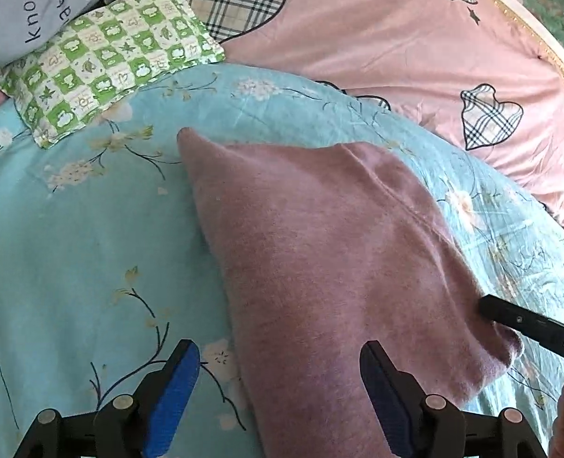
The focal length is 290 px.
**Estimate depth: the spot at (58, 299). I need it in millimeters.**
177

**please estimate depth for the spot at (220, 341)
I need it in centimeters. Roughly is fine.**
20

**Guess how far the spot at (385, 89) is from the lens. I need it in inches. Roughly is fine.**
23

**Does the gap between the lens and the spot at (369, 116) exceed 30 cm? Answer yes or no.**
yes

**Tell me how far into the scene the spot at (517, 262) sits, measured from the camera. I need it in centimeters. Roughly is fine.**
45

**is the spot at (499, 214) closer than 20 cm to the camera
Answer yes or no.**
no

